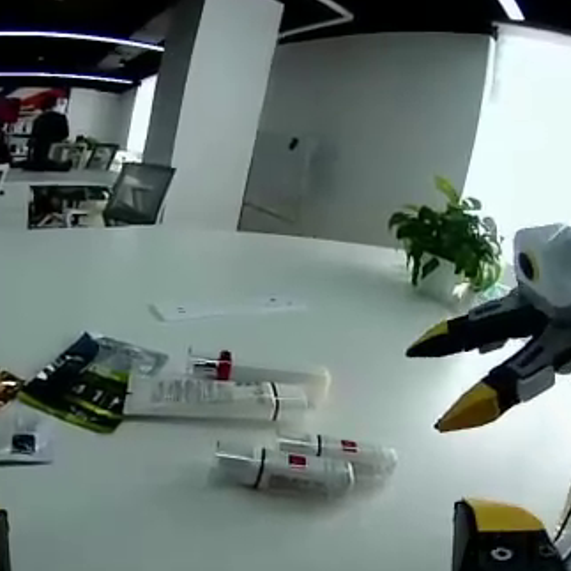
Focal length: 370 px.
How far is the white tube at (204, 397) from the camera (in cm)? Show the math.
Actual span ≈ 18.4 cm
Opposite edges: (128, 395), (306, 401)
Span in pixels = √((306 − 128)² + (401 − 395)²) = 178 px
Depth = focal length × actual span / span in pixels = 370 × 18.4 / 178 = 38.2 cm
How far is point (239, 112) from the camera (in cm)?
263.8
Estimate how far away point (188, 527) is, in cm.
25.1
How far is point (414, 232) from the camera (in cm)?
100.4
